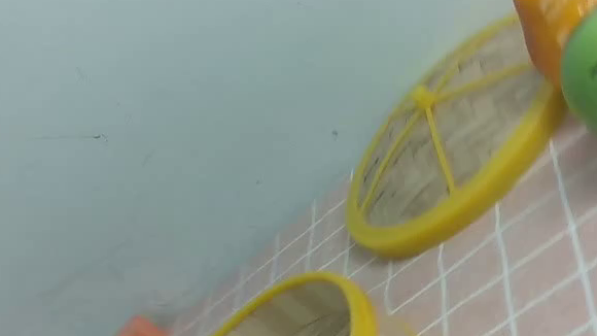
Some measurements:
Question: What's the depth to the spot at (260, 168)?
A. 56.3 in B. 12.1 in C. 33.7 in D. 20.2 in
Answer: C. 33.7 in

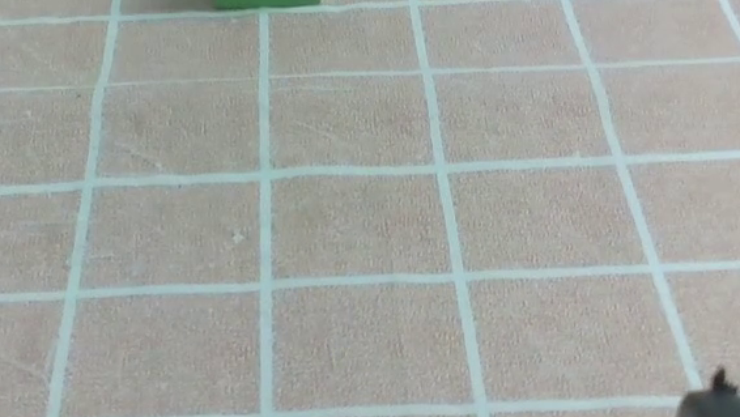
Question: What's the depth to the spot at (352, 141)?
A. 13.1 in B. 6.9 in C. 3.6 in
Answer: A. 13.1 in

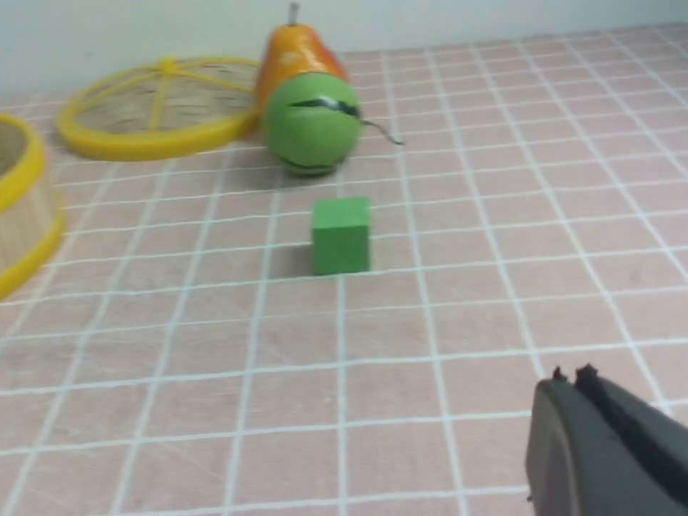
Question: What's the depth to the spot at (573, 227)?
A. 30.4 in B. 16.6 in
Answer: B. 16.6 in

